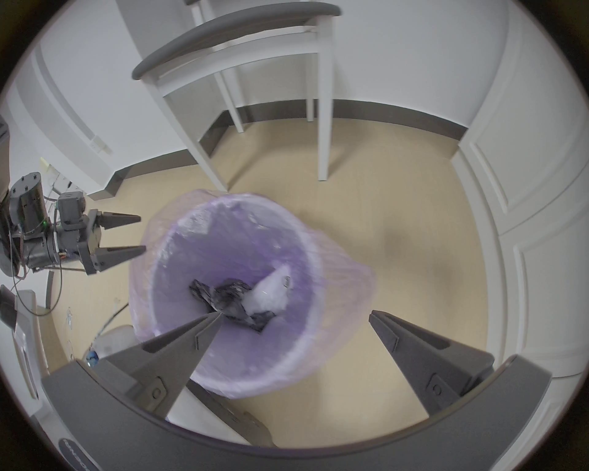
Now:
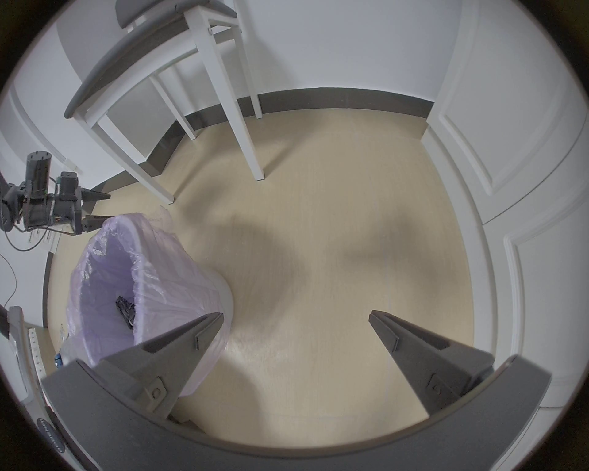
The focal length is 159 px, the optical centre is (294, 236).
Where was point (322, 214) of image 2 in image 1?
[380, 217]
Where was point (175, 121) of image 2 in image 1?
[224, 111]
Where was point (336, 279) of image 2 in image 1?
[393, 272]
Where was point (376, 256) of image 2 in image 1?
[422, 256]
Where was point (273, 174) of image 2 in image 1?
[334, 176]
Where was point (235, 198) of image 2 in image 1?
[299, 194]
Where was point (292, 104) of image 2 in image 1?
[342, 112]
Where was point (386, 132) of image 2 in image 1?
[424, 150]
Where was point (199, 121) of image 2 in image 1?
[245, 115]
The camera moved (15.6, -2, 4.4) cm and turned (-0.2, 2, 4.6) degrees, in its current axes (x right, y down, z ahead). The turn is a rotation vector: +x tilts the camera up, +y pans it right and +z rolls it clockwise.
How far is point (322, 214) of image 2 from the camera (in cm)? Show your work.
Same point in image 1: (380, 217)
Lens distortion: too large to triangulate
Estimated depth ≈ 38.0 cm
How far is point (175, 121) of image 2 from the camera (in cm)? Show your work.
Same point in image 1: (224, 111)
Lens distortion: too large to triangulate
Estimated depth ≈ 55.1 cm
